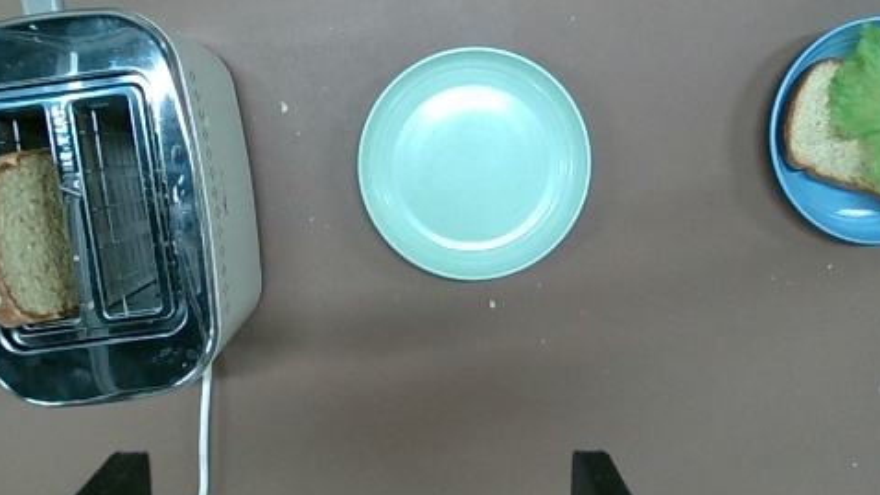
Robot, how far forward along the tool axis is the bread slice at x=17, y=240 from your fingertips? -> 25.6 centimetres ahead.
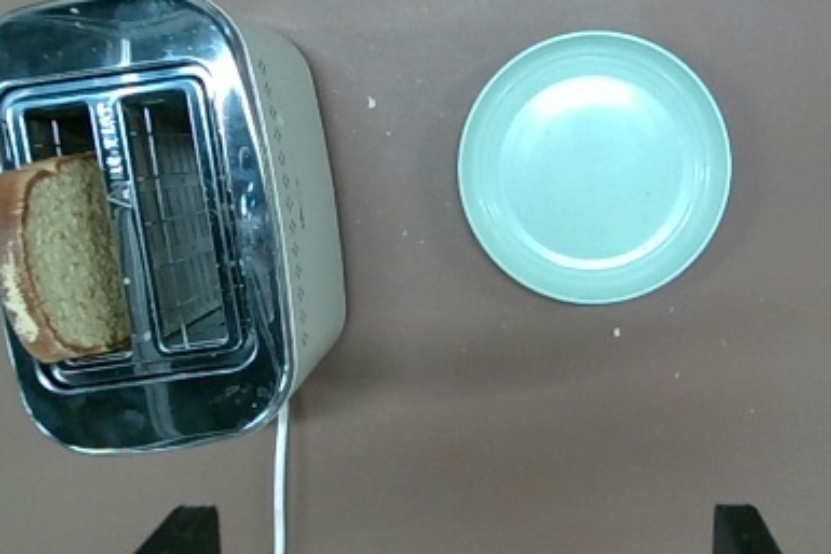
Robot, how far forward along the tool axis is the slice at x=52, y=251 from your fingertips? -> 25.5 centimetres ahead.
